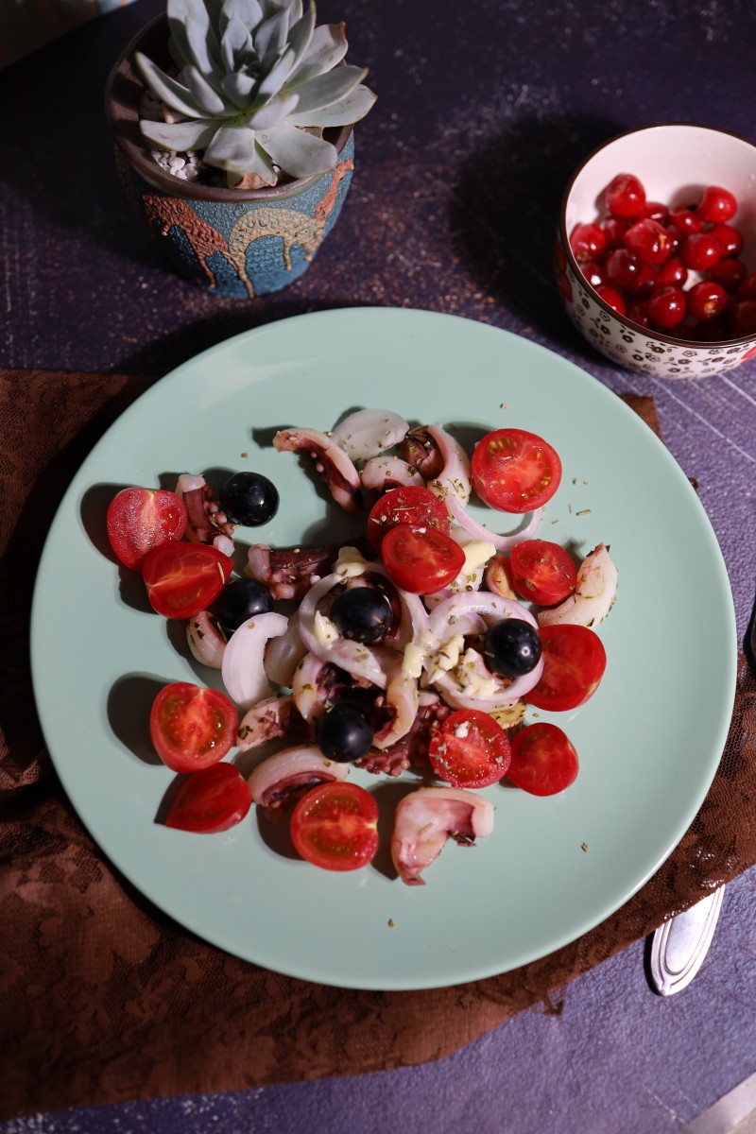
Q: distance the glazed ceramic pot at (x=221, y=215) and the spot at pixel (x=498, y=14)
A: 22.1 centimeters
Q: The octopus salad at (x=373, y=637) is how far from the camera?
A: 47.3 centimeters
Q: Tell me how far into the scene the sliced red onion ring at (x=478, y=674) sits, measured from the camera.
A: 47.4 centimeters
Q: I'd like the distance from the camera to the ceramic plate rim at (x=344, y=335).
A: 52.6 centimeters
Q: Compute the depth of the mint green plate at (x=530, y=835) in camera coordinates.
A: 48.1 centimeters
